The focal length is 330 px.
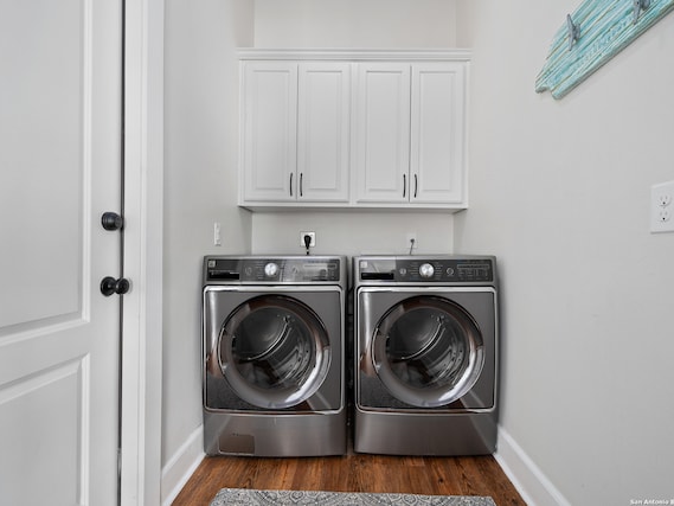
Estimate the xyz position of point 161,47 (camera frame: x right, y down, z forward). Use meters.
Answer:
(-0.66, -0.77, 1.28)

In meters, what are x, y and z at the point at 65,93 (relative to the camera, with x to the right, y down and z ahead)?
(-0.78, -0.46, 1.00)

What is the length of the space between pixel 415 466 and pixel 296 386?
0.67 metres

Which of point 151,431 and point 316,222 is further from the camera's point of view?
point 316,222

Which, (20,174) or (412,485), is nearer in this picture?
(20,174)

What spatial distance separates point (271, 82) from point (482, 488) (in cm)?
247

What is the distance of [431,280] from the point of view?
156cm

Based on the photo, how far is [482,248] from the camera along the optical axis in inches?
74.2

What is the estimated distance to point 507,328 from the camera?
154 cm

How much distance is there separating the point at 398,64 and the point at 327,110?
0.54m

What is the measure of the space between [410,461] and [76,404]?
1.37m

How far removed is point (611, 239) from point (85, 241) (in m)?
1.56

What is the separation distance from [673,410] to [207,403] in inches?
65.5

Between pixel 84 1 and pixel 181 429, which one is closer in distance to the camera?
pixel 84 1

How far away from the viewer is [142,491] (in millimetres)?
1188

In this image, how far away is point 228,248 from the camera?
204 cm

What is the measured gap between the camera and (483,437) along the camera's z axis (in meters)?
1.55

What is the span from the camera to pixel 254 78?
7.14 feet

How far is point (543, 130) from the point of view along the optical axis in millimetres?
1251

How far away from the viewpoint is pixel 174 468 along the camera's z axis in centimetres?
140

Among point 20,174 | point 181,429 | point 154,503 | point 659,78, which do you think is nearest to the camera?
point 659,78

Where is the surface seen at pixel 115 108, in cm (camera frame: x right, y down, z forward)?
(-76, -50, 118)

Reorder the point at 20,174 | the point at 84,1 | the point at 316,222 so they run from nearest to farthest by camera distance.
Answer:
1. the point at 20,174
2. the point at 84,1
3. the point at 316,222
